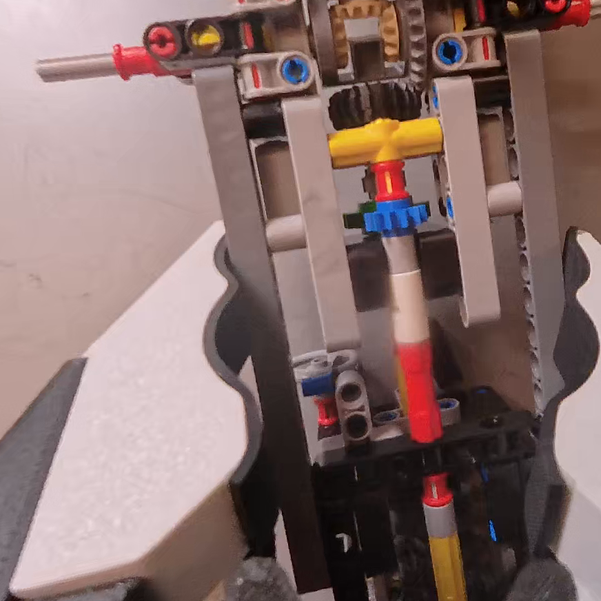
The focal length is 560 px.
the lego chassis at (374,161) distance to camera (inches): 4.6
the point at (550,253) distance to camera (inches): 4.6
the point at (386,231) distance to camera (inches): 4.6
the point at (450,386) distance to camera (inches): 6.8
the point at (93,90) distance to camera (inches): 7.6
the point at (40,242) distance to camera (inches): 7.6
